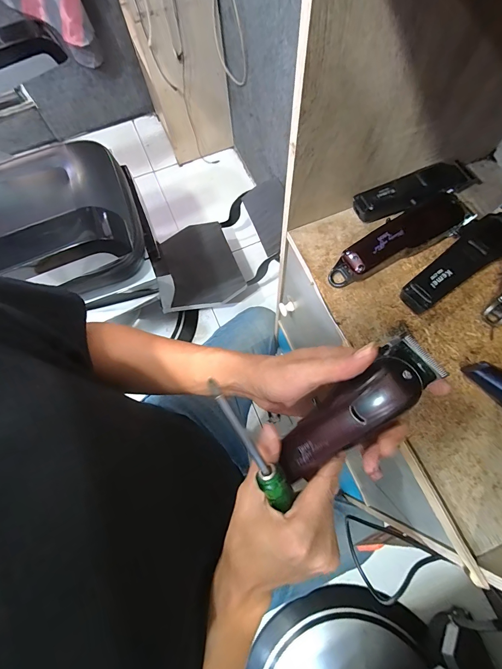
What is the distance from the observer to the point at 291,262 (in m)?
0.50

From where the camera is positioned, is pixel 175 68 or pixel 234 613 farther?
pixel 175 68

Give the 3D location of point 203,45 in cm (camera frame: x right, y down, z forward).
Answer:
(-17.3, -105.8, 119.3)

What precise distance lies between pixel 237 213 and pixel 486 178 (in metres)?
0.96

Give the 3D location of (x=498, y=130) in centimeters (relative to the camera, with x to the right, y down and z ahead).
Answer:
(29.4, -24.2, 38.8)

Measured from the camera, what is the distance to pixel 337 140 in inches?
12.03

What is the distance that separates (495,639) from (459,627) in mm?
315

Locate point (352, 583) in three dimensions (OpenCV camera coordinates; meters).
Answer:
(0.305, 0.748, 0.980)

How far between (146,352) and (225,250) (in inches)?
37.14

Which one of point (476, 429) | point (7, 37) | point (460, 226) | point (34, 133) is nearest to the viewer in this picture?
point (476, 429)

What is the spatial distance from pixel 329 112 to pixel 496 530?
1.285 ft

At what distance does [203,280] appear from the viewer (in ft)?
4.10

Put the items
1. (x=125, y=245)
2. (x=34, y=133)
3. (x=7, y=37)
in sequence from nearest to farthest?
1. (x=125, y=245)
2. (x=7, y=37)
3. (x=34, y=133)

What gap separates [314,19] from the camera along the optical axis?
8.11 inches

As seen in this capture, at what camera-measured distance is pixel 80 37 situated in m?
1.21

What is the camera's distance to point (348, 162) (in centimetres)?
33.7

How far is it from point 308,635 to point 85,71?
7.583 feet

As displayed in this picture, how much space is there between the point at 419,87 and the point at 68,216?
1.729 feet

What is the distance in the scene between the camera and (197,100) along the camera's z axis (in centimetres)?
136.9

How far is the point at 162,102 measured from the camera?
135.6 centimetres

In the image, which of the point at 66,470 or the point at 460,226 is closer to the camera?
the point at 66,470

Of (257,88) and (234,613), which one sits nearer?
(234,613)

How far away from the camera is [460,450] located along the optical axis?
1.036 feet
